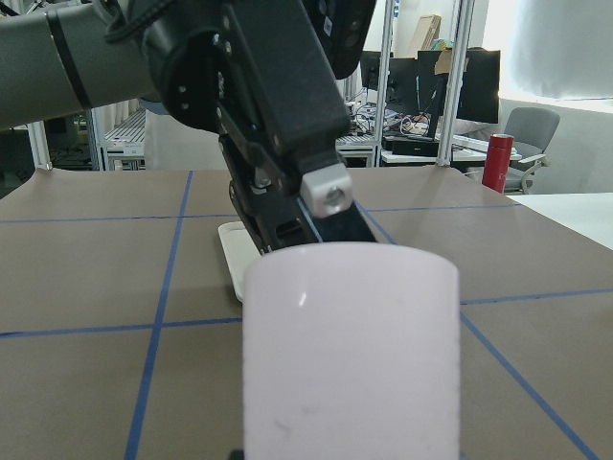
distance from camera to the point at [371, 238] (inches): 8.0
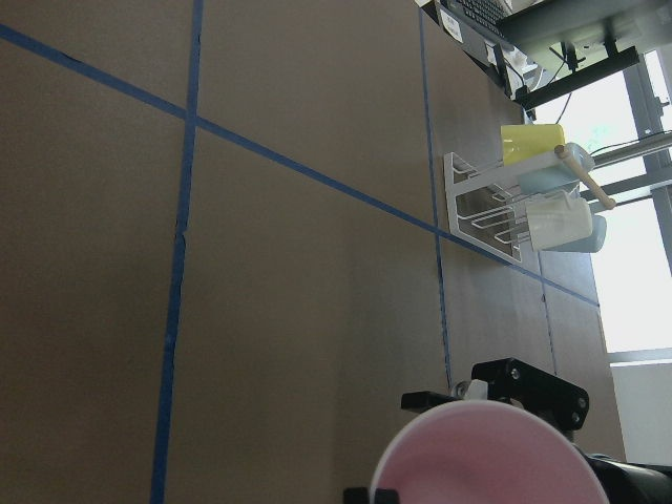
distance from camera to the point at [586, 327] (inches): 44.9
